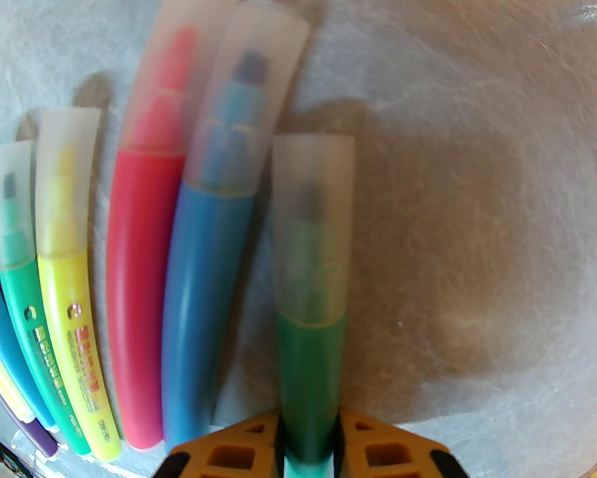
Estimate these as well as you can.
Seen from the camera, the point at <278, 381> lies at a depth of 3 inches.
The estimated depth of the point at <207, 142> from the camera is 2 inches.
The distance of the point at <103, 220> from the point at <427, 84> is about 3 inches.
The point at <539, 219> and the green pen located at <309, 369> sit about 3 inches from each other.
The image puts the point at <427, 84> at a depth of 2 inches.
